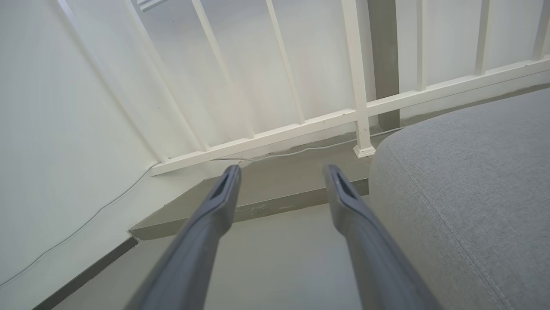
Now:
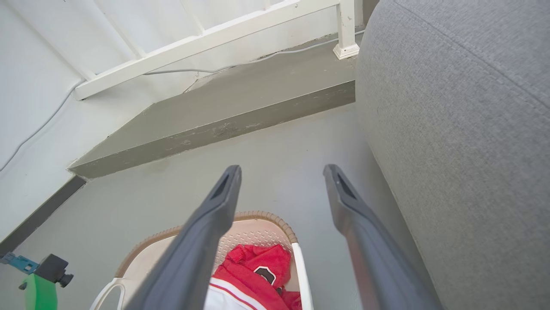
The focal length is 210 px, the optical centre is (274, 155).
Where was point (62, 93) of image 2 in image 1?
[142, 171]
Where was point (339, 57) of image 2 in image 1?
[358, 155]
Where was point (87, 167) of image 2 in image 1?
[143, 230]
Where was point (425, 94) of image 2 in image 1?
[405, 219]
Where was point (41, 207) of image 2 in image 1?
[98, 262]
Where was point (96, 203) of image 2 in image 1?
[145, 264]
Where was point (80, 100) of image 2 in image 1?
[152, 176]
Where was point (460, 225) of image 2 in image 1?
out of view
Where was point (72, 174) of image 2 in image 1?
[129, 235]
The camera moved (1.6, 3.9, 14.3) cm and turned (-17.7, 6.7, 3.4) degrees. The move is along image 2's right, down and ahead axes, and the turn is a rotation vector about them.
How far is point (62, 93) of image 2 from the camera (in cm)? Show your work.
Same point in image 1: (142, 171)
Lens distortion: too large to triangulate
Depth by eye ≈ 61.7 cm
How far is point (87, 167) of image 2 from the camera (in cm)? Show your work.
Same point in image 1: (143, 230)
Lens distortion: too large to triangulate
Depth by eye ≈ 70.6 cm
